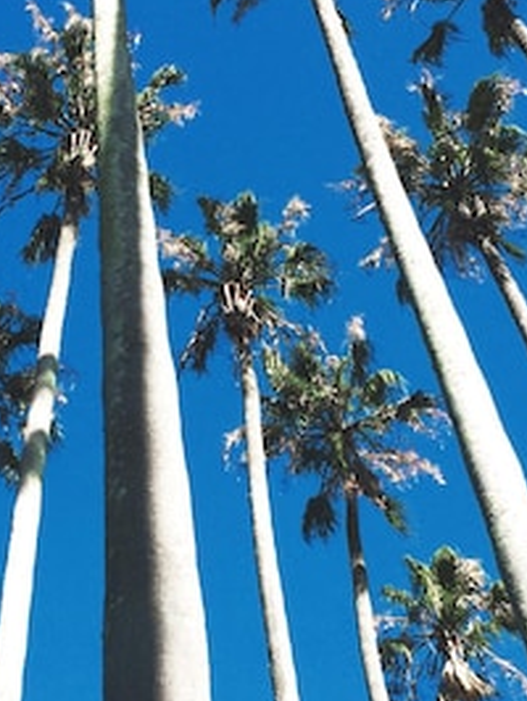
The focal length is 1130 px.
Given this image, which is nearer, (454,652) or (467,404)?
(467,404)

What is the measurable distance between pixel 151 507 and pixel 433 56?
1936 cm

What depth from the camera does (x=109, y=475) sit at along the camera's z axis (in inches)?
196

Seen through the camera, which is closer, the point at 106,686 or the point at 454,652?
the point at 106,686

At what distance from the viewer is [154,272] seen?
6190 millimetres

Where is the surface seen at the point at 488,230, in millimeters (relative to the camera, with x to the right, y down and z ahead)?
(4286, -2259, 22105)

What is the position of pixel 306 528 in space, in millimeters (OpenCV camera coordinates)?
(993, 4103, 25840)

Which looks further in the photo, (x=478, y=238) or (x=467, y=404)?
(x=478, y=238)

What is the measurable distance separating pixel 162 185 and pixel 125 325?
1780 centimetres

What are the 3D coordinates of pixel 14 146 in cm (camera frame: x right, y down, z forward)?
(-457, -372, 2081)

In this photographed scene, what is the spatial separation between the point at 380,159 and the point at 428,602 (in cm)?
1511

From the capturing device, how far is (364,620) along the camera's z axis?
22.3 m

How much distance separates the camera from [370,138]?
13216mm

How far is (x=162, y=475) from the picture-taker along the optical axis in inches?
197

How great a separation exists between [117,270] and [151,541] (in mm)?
1852

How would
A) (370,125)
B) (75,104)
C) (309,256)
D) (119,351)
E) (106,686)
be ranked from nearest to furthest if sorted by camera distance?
1. (106,686)
2. (119,351)
3. (370,125)
4. (75,104)
5. (309,256)

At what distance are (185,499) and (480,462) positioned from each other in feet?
14.2

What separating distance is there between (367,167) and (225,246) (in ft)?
40.0

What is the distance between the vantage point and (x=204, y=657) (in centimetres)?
434

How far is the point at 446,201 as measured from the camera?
22647mm

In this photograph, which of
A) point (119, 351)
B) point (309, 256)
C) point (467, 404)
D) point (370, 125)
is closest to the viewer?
point (119, 351)

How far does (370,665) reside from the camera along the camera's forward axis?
21543 mm

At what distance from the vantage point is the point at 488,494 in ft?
28.1
